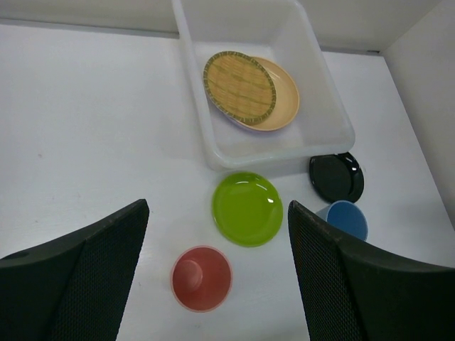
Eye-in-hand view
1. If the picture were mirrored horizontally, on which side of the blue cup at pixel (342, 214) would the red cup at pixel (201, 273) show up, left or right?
Right.
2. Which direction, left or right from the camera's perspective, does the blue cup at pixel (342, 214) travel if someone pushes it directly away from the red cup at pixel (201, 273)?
Right.
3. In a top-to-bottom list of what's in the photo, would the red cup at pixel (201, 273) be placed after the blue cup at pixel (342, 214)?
Yes.
